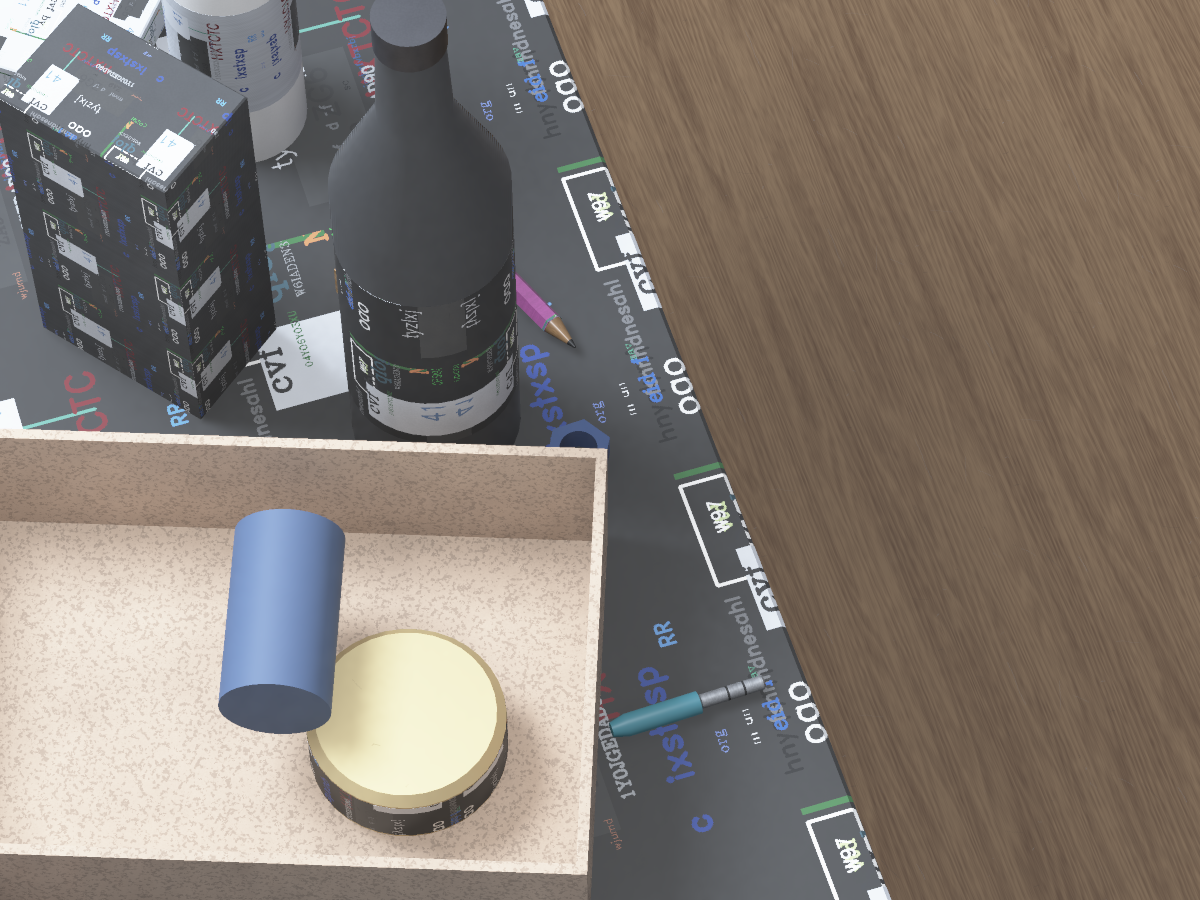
Question: Quick one: depth of the box seen at (139,209), in metres?
Answer: 1.82

Question: What's the distance between the can seen at (410,733) and the surface at (499,443), in metres?
Answer: 0.16

Question: Depth reading at the cylinder seen at (282,622), in metres?
Answer: 1.81

Question: What's the z-distance of the surface at (375,687) from the camera, in metres?
Answer: 1.84

Question: Distance from camera to the surface at (1044,626) minus distance to the plug seen at (680,708): what is it, in metres?
Answer: 1.09

